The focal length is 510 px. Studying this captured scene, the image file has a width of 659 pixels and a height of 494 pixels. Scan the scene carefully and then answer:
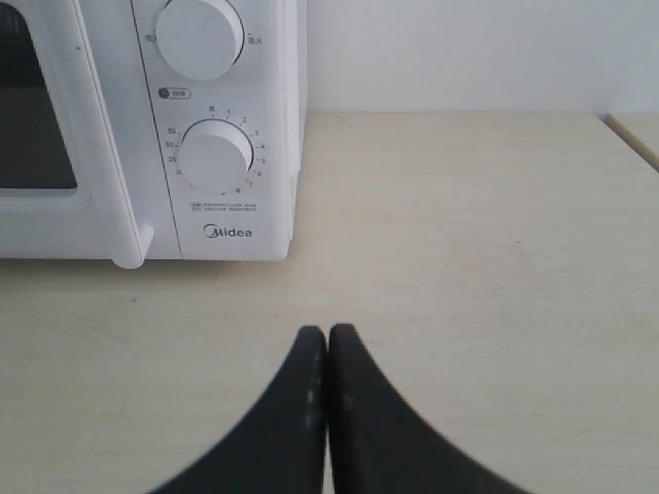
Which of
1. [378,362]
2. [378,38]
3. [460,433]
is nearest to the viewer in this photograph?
[460,433]

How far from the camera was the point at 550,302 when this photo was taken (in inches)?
14.99

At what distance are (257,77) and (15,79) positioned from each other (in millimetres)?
150

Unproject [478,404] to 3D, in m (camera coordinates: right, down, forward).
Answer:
(0.091, 0.108, 0.308)

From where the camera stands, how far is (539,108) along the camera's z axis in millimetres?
674

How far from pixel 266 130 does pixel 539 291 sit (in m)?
0.239

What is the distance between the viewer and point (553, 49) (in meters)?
0.627

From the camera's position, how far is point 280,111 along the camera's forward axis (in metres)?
0.322

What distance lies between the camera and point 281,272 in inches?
16.09

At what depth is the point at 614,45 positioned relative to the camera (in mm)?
623

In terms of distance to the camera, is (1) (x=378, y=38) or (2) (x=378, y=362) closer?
(2) (x=378, y=362)

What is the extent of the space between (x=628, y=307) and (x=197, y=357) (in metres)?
0.312

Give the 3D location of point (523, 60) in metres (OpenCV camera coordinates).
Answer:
(0.243, -0.206, 0.635)

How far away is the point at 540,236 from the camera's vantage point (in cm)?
45.0

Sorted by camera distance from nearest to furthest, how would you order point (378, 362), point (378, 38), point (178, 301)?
point (378, 362) → point (178, 301) → point (378, 38)

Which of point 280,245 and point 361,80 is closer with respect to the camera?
point 280,245

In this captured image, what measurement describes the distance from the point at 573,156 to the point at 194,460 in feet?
1.643

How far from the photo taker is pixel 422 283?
0.398m

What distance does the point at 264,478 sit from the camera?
0.062 metres

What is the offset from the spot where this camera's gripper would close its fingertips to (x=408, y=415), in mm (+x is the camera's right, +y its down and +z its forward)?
(13, -2, -40)

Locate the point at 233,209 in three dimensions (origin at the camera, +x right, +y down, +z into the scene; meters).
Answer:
(-0.067, -0.012, 0.361)

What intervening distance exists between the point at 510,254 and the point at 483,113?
306 millimetres

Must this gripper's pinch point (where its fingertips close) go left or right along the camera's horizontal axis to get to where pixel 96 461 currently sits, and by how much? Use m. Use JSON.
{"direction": "left", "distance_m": 0.125}

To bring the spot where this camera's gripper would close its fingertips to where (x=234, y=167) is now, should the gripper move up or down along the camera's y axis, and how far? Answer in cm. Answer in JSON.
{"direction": "up", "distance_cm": 6.9}

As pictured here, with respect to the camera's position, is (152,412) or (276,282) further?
(276,282)

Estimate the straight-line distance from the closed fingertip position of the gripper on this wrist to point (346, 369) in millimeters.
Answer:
27
